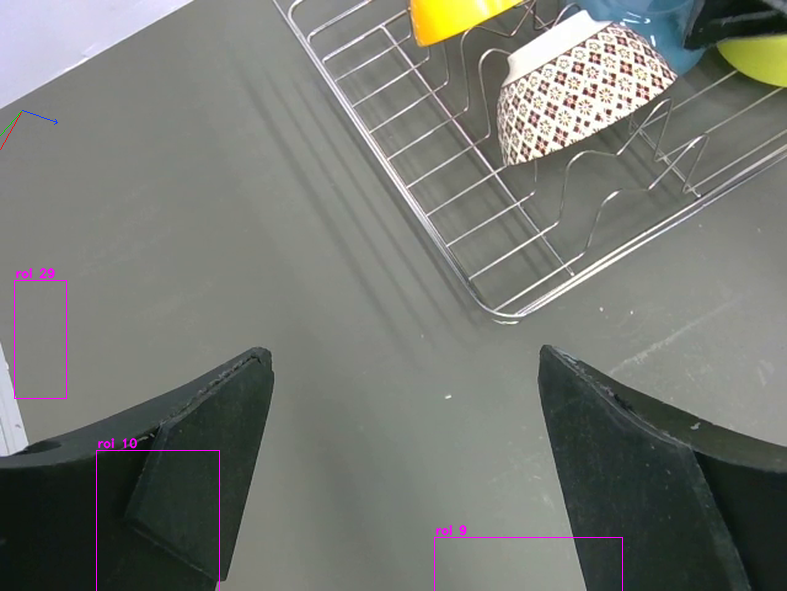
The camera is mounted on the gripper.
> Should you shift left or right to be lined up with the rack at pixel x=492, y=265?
right
